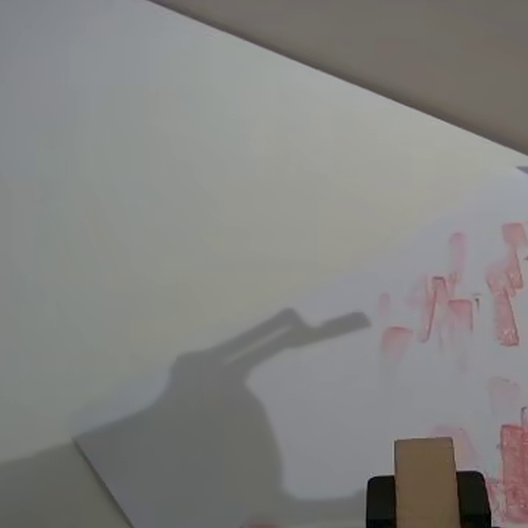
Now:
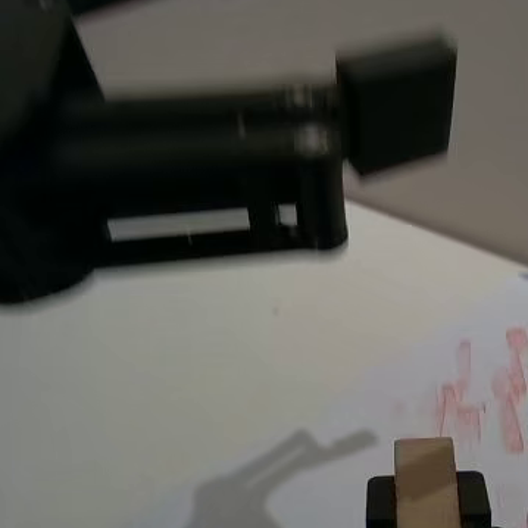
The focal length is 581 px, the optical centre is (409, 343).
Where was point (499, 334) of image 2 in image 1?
[496, 227]
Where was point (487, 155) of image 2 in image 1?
[493, 31]
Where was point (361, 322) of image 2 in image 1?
[348, 210]
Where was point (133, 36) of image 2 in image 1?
out of view
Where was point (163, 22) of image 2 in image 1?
out of view
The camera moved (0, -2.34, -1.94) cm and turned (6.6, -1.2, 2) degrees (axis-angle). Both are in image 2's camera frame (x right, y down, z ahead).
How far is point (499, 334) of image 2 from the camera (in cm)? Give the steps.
Same point in image 1: (496, 227)
Lens distortion: small
Without the rotation = (496, 227) rotated by (-6.6, 1.2, -2) degrees = (504, 292)
Shift in y = 292 - 334 = -42 px
Pixels from centre = 292 - 343 = -51 px
Depth = (focal length * move down - pixels from centre * move ahead) / shift = (581 * (-2.34) - (-51) * (-1.94)) / (-42) = (-1359.54 - 98.94) / (-42) = -1458.48 / (-42) = 34.7 cm
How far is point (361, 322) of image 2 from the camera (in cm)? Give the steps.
Same point in image 1: (348, 210)
Lens distortion: small
Without the rotation = (348, 210) rotated by (-6.6, 1.2, -2) degrees = (358, 281)
Shift in y = 281 - 322 = -41 px
Pixels from centre = 281 - 343 = -62 px
Depth = (focal length * move down - pixels from centre * move ahead) / shift = (581 * (-2.34) - (-62) * (-1.94)) / (-41) = (-1359.54 - 120.28) / (-41) = -1479.82 / (-41) = 36.1 cm
